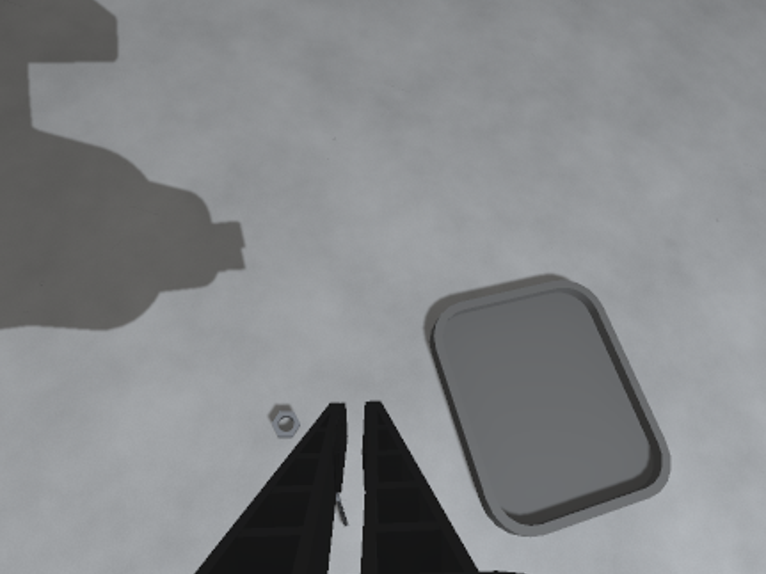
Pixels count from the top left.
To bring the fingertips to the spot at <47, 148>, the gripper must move 200 millimeters left, 80 millimeters up and 200 millimeters forward.
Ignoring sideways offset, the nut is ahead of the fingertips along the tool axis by 119 millimeters.
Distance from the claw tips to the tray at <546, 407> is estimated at 189 millimeters.
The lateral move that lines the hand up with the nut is 43 millimeters left.
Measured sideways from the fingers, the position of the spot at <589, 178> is 157 millimeters right.
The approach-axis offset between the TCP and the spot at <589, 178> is 251 millimeters.
